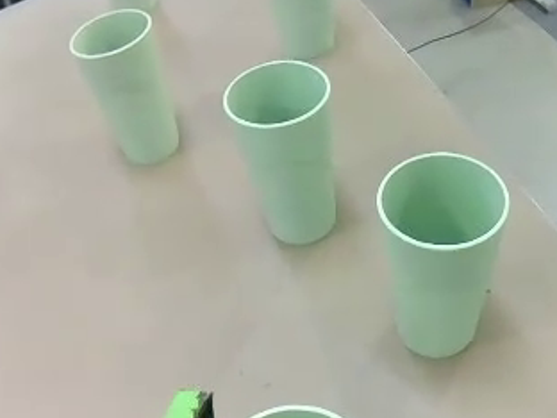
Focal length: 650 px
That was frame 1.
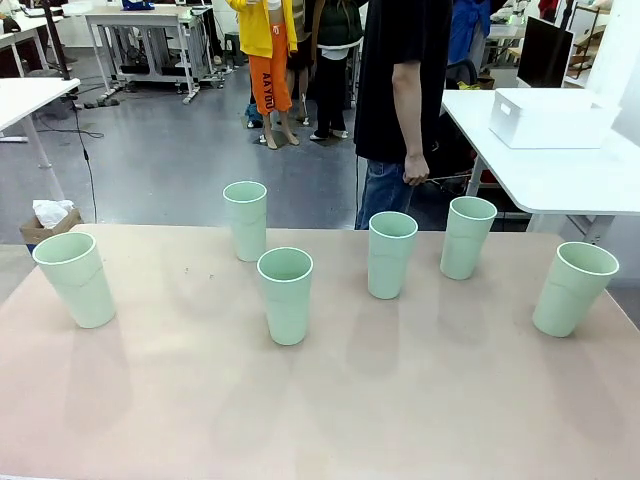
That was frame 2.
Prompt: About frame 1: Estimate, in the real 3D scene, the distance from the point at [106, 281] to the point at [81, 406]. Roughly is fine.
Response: 15 cm

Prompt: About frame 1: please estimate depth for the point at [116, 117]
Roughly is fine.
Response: 72 cm

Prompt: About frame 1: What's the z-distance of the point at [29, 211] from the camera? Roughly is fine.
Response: 80 cm

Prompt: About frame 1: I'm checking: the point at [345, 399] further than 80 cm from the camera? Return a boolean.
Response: false

